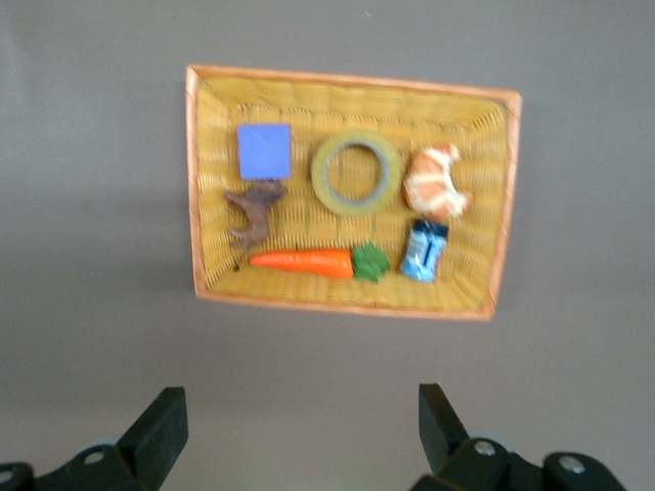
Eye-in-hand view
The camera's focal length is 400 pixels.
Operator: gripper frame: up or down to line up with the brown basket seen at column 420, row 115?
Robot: up
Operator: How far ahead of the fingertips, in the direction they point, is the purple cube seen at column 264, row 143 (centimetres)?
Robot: 32.4 centimetres
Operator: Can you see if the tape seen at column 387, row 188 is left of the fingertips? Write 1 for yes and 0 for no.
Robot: 0
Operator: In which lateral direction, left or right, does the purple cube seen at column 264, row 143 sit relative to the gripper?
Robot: left
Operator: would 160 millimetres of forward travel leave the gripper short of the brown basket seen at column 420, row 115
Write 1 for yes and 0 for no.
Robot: 1
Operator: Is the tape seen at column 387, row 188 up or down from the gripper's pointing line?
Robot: up
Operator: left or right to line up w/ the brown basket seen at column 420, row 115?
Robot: right
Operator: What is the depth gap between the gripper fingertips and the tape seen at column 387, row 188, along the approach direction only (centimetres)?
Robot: 37.1 centimetres
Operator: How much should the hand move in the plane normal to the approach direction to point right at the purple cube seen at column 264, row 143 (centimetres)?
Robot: left 6.4 centimetres and up 14.6 centimetres
